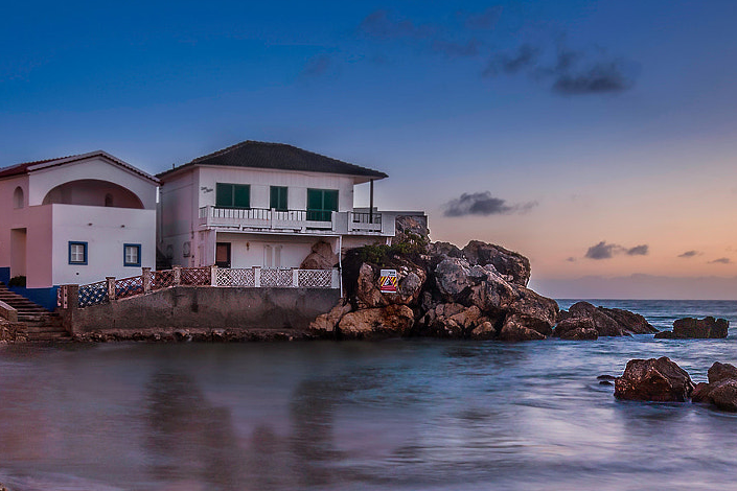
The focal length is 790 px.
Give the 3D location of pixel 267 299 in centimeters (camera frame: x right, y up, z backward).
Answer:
(-426, -246, -3436)

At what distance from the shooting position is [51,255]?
34176 millimetres

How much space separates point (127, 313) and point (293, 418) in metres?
18.7

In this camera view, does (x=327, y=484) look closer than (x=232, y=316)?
Yes

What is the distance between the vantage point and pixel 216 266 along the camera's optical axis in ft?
111

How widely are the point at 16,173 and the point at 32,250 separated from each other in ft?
11.4

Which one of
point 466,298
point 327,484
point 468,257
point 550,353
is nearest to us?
point 327,484

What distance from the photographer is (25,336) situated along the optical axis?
29.1 meters

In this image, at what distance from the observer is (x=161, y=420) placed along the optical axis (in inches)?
530

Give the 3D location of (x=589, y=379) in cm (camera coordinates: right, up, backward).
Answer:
(617, -377, -2130)

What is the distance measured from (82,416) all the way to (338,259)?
2536cm

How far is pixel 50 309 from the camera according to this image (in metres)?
32.8

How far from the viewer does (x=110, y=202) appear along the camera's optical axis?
3825cm

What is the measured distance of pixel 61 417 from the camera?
1321cm

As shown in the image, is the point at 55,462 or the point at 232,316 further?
the point at 232,316

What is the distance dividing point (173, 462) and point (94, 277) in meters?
26.6

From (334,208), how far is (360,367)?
16.4 meters

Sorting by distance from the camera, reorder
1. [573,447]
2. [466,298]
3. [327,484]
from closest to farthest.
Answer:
[327,484]
[573,447]
[466,298]

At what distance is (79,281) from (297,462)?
26.7 m

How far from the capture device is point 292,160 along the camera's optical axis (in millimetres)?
40064

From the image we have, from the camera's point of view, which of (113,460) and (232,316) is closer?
(113,460)

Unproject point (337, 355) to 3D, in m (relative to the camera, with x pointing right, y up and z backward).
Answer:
(-1.07, -4.03, -28.10)

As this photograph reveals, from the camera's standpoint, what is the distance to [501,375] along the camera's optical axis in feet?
75.7
